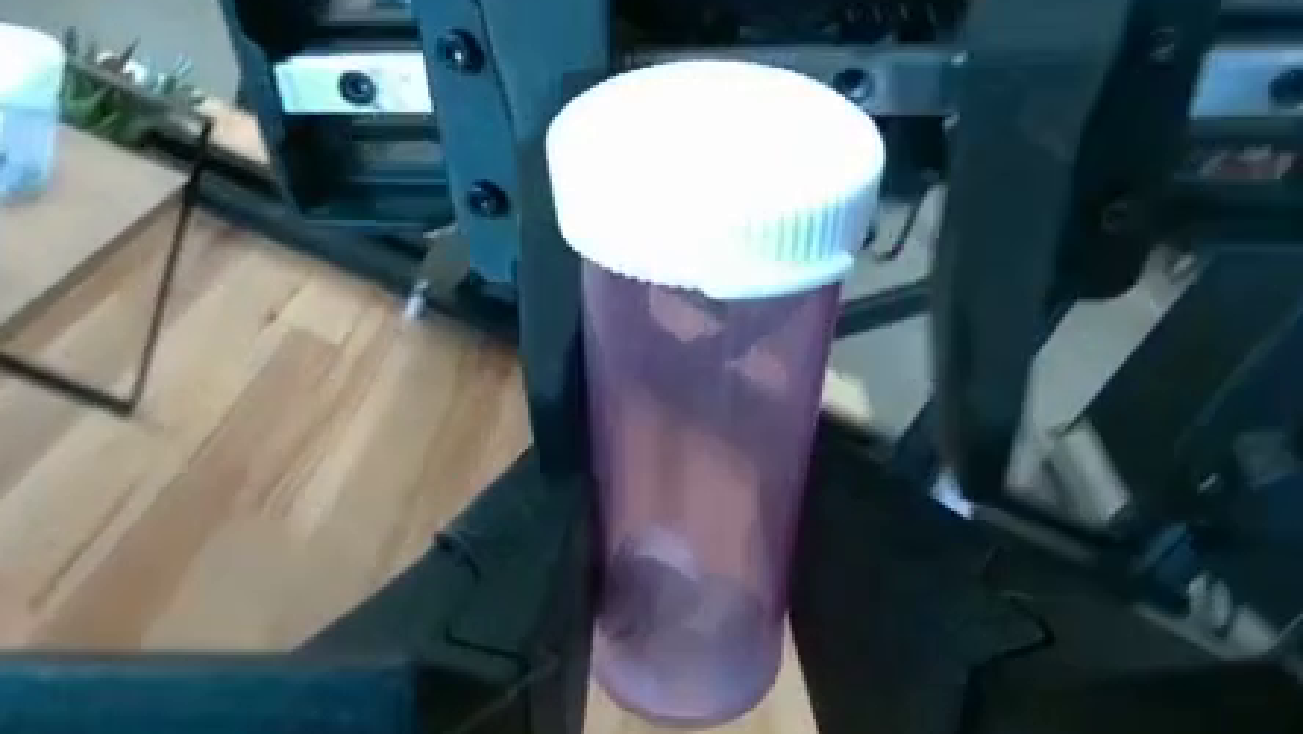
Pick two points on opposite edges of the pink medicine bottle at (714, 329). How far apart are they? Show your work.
True span ≈ 6.9 cm
Edges: (714, 63), (714, 723)
Span in the image = 723 - 63 = 660 px
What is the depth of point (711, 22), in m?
0.15
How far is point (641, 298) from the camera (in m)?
0.08
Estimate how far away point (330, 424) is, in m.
0.58
